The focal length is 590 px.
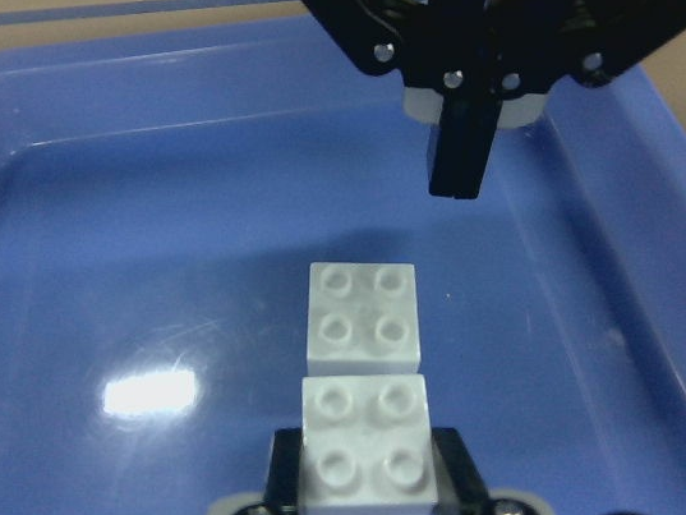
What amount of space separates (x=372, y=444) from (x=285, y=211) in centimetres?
10.3

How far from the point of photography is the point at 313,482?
138 millimetres

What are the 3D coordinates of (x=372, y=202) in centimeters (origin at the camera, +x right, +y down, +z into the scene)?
(1.1, -2.1, 22.3)

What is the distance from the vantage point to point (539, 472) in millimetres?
173

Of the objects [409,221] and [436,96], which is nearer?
[436,96]

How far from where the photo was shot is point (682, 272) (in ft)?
0.643

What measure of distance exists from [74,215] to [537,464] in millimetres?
179

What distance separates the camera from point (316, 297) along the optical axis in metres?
0.177

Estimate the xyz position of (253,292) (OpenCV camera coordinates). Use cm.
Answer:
(-3.1, 1.2, 20.3)

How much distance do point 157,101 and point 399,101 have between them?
99mm

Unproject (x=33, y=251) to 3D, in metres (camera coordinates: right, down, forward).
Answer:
(-0.111, -0.002, 0.209)

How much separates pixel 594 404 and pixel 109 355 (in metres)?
0.153

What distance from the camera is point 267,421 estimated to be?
0.180m

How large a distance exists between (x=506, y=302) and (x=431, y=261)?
0.029 metres

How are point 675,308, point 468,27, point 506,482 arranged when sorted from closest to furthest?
point 468,27 → point 506,482 → point 675,308

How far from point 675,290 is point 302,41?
15.8 centimetres

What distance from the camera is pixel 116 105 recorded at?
229 mm

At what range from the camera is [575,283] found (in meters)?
0.206

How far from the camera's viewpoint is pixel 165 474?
0.561 feet

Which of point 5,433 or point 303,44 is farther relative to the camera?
point 303,44

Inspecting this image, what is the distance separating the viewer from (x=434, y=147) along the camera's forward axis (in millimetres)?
171

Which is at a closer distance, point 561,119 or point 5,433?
point 5,433

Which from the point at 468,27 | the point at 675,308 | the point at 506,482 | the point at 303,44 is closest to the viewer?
the point at 468,27
